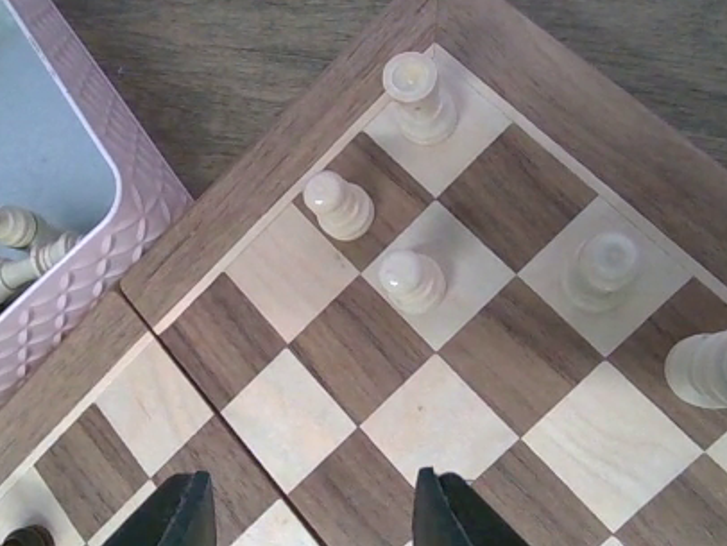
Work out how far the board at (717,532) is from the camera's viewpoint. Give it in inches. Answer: 6.4
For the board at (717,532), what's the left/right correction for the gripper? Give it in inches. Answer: 3.8 to the right
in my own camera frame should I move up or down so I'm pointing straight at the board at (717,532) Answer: down
